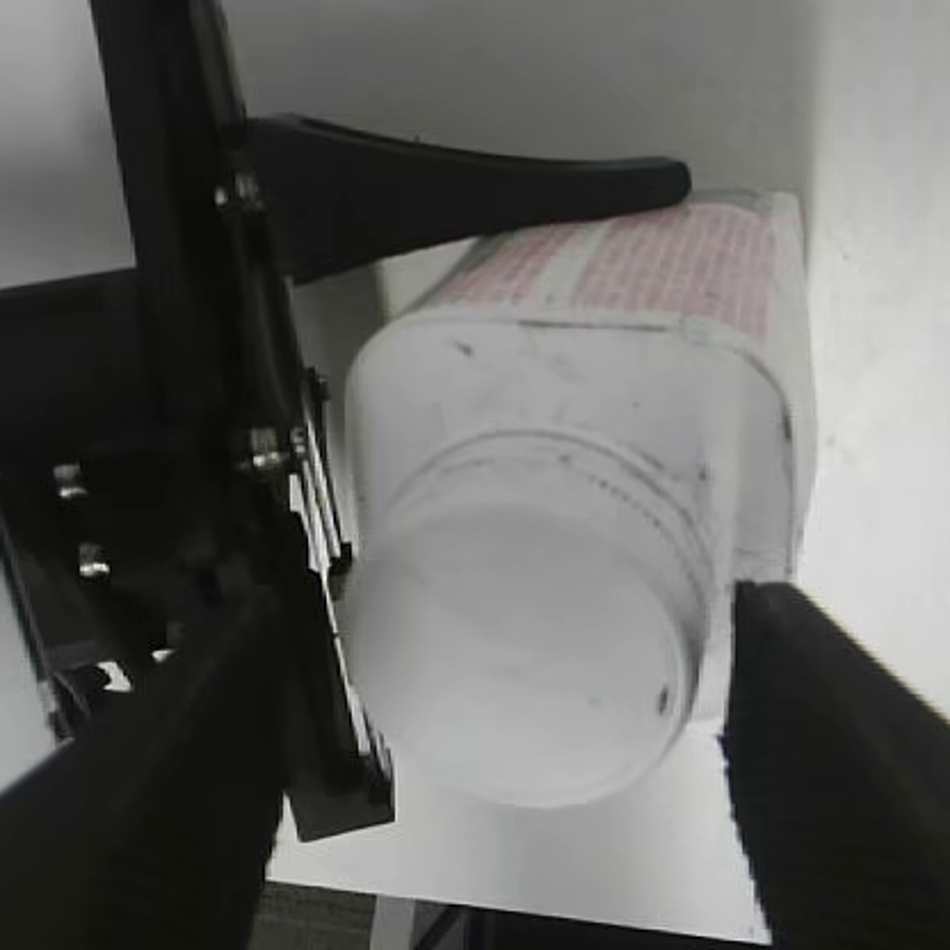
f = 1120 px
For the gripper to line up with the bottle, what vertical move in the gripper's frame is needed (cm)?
2.3 cm up

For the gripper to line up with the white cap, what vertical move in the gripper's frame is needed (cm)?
1.4 cm up

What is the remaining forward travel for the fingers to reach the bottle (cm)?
1.3 cm

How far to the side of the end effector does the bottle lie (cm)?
0.9 cm to the right

